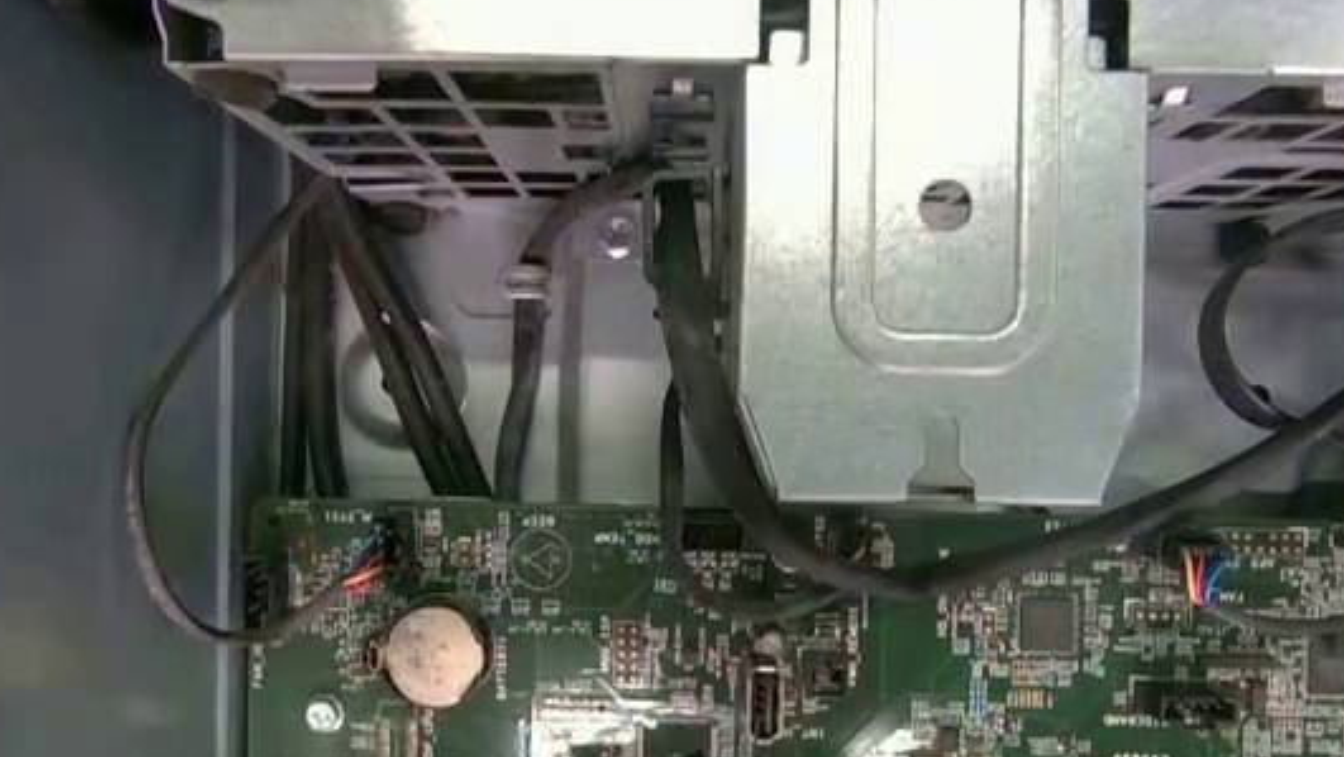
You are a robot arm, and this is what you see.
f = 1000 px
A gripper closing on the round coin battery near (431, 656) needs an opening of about 20 millimeters.
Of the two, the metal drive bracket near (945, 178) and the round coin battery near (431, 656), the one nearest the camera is the metal drive bracket.
